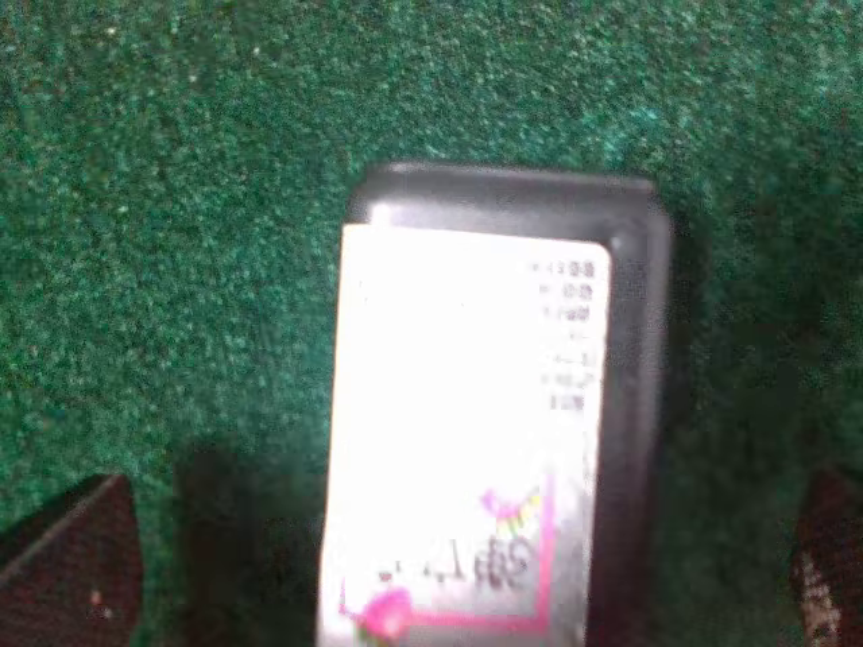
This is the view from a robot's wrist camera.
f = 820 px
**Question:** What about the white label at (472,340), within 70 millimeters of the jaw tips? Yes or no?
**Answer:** Yes.

